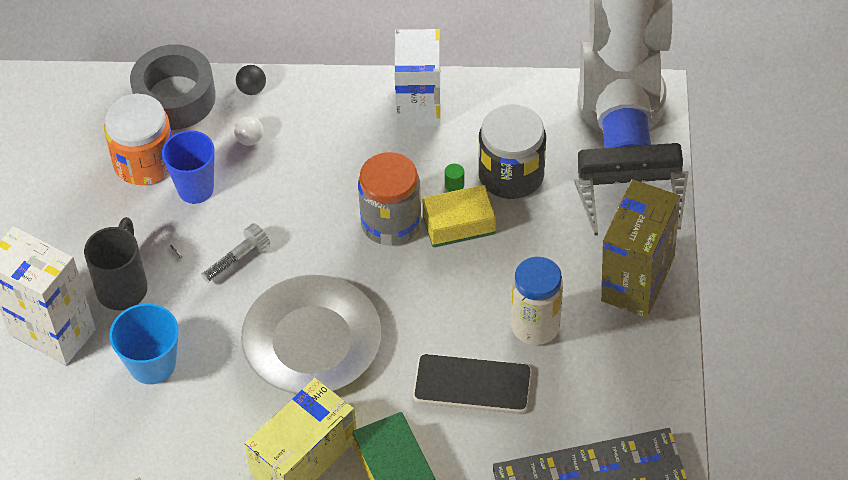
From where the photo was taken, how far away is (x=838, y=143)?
11.169 feet

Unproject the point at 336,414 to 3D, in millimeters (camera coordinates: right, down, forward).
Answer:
(-105, 210, 2316)

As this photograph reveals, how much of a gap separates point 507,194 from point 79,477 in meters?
0.672

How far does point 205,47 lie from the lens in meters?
3.554

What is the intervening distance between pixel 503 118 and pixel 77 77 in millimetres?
625

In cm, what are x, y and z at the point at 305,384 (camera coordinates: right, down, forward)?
(-14.9, 18.1, 241.7)

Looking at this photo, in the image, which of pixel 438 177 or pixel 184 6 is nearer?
pixel 438 177

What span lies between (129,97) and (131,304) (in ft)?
0.927

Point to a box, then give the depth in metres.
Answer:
[639,247], 2.330 metres

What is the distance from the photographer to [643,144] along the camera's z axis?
2.471 metres

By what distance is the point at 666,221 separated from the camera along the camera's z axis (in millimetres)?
2346

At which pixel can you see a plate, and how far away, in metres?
[311, 333], 2.469 metres

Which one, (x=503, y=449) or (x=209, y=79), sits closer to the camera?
(x=503, y=449)

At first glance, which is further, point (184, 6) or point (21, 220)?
point (184, 6)

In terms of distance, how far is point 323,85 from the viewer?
2.700 m

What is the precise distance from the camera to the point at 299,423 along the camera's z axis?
2310 mm

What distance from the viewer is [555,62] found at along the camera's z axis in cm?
351.9

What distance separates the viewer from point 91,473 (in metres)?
2.367

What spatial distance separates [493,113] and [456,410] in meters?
0.404
